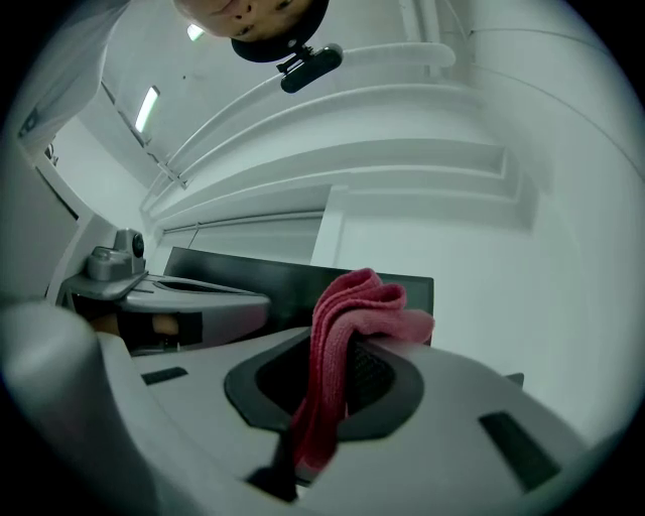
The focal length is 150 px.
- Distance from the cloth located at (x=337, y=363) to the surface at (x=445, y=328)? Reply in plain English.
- Straight line: 544 mm.
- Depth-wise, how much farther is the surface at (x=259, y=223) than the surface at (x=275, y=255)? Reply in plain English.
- Something like 186 mm.
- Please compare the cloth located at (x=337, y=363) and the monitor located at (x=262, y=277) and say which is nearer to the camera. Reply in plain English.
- Closer: the cloth
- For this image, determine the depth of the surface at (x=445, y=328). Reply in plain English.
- Maybe 407 mm.
